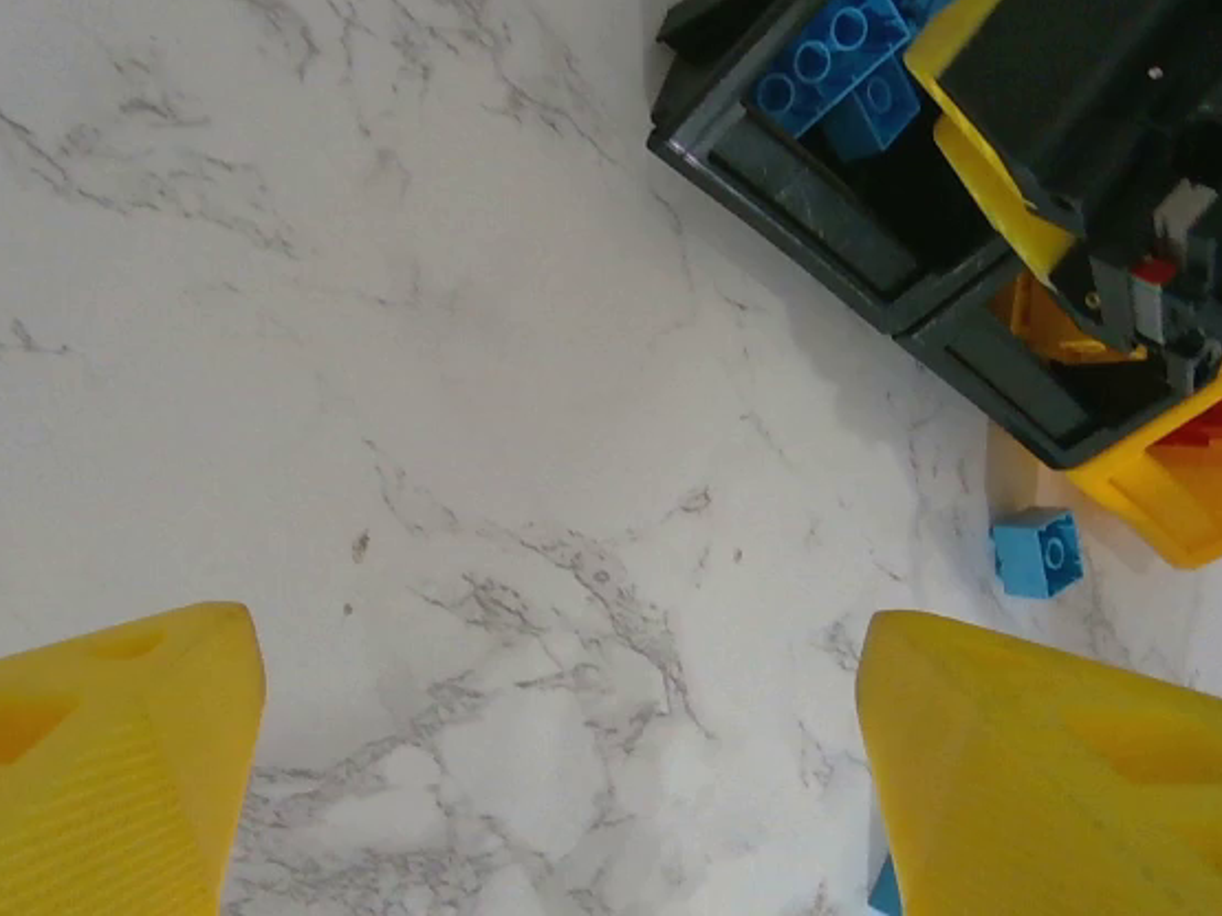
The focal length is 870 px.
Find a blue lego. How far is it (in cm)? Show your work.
Pixel: (1035, 542)
Edge pixels: (1031, 509), (1043, 598)
Span in the image = √((1043 - 1031)² + (598 - 509)²) = 90 px
Real span ≈ 3.8 cm
Distance from the camera = focal length × real span / span in the image = 870 × 3.8 / 90 = 36.7 cm
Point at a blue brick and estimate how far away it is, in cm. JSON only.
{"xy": [855, 34], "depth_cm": 28.3}
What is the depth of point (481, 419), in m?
0.248
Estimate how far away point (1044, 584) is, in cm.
35.6
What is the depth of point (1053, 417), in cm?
34.3
